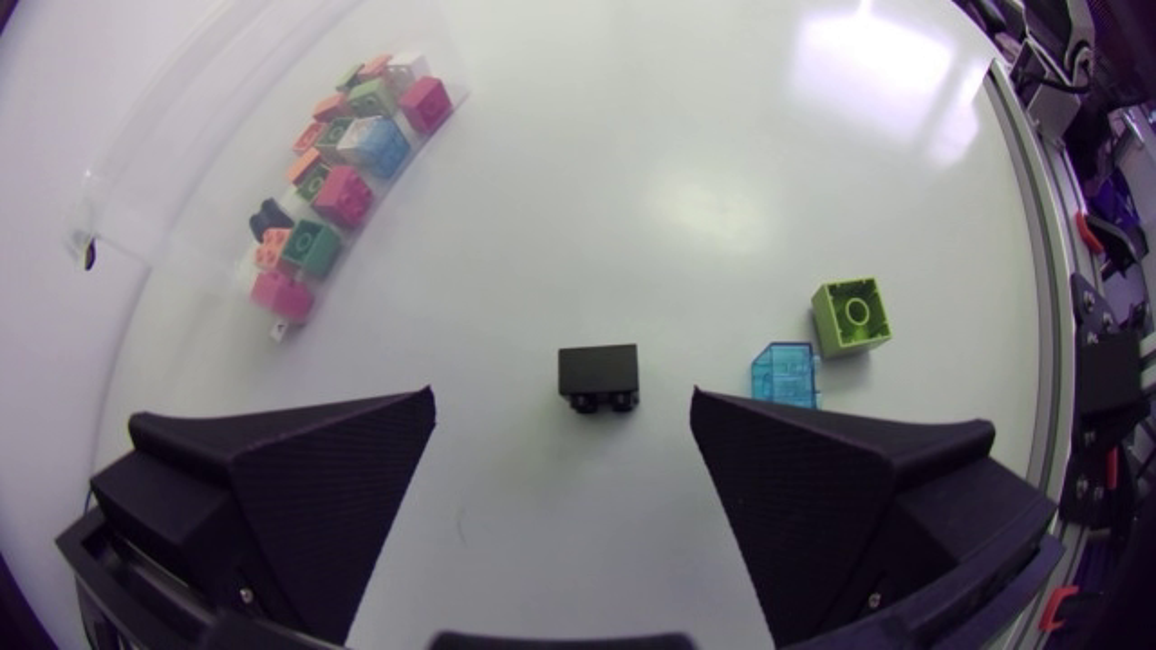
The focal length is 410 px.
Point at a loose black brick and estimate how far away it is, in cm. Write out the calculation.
Pixel: (600, 376)
Endpoints: (558, 381), (637, 377)
Span in the image = sqrt((637 - 558)**2 + (381 - 377)**2) = 79 px
Physical span ~ 3.1 cm
Distance from the camera = focal length * physical span / span in the image = 410 * 3.1 / 79 = 16.1 cm
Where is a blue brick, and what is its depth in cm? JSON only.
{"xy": [784, 376], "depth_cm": 14.2}
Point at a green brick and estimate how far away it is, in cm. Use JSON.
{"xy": [849, 315], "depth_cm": 16.0}
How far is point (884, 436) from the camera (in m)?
0.046
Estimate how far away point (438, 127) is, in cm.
28.1
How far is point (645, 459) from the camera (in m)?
0.168
